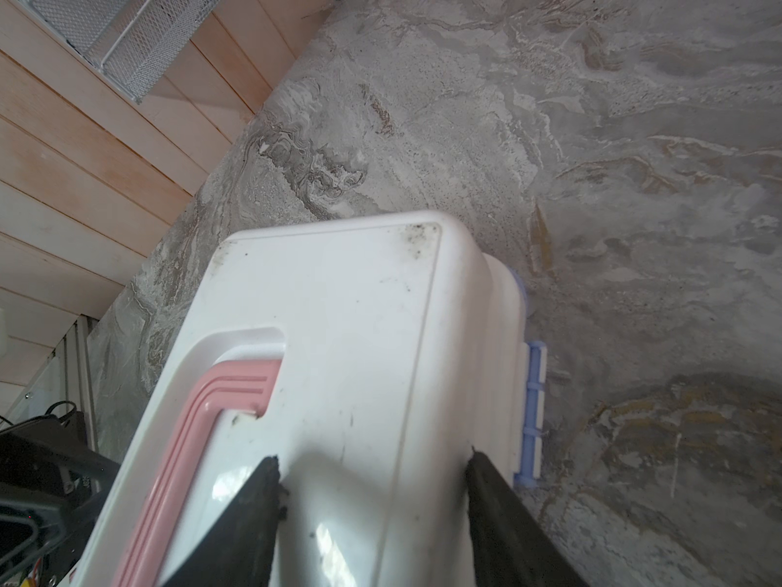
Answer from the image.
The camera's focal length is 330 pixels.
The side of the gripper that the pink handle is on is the left.
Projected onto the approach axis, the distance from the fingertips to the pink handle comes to 1.4 inches.
